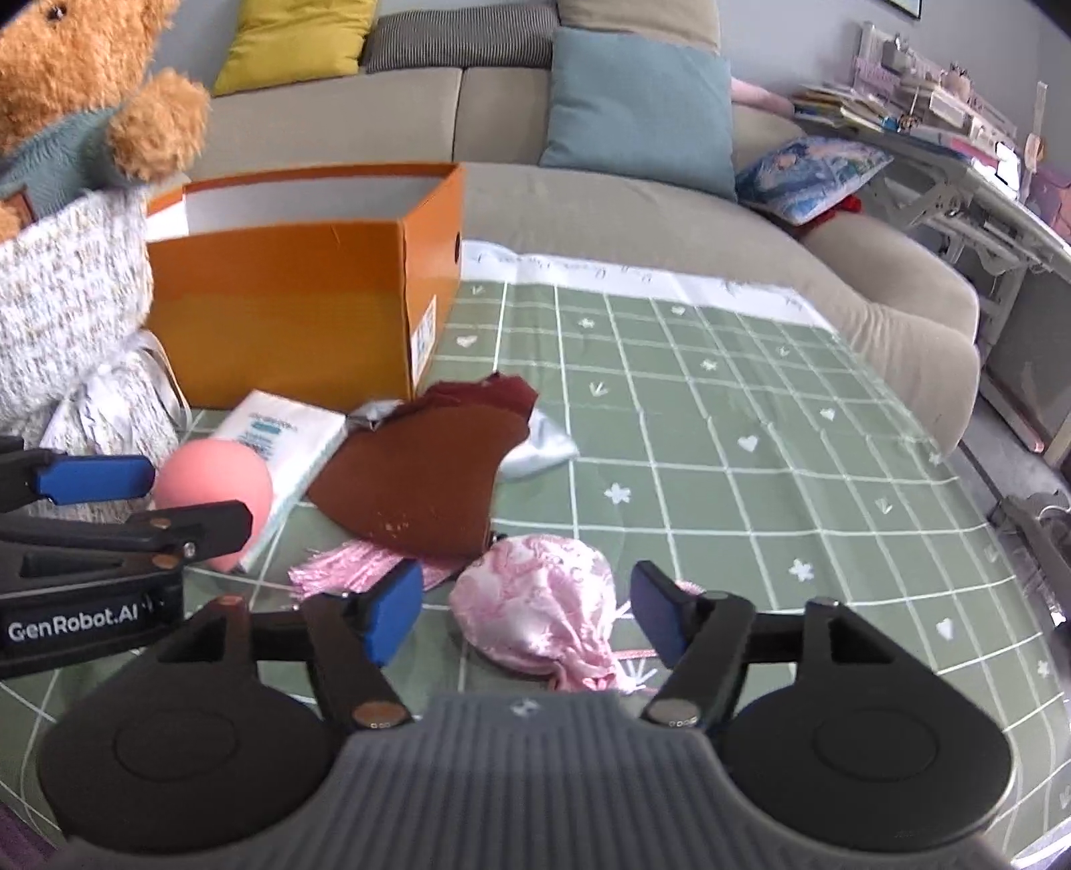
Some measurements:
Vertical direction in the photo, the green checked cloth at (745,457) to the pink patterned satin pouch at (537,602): down.
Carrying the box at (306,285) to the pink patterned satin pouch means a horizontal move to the right in the frame.
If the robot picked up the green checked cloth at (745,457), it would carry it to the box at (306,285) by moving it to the left in the frame.
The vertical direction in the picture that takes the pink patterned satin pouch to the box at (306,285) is up.
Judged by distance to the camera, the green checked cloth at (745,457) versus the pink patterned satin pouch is farther.
